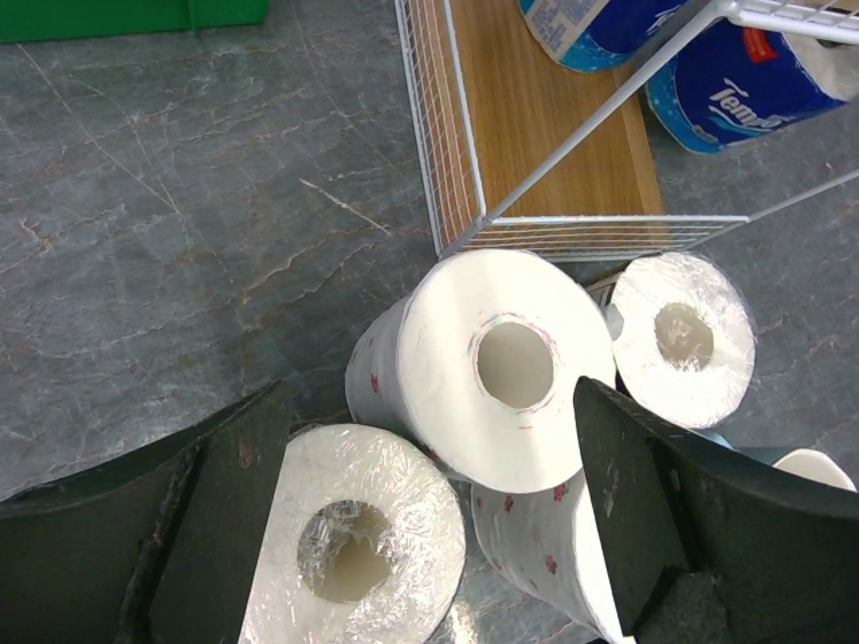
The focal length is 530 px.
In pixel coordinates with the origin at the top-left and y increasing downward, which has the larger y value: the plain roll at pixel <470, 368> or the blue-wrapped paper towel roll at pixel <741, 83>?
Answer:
The plain roll.
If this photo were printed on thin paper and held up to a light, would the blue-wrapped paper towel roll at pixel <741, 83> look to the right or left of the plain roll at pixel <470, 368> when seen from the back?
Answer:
Left.
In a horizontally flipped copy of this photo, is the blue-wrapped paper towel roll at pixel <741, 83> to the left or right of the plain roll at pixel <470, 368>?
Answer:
Left.
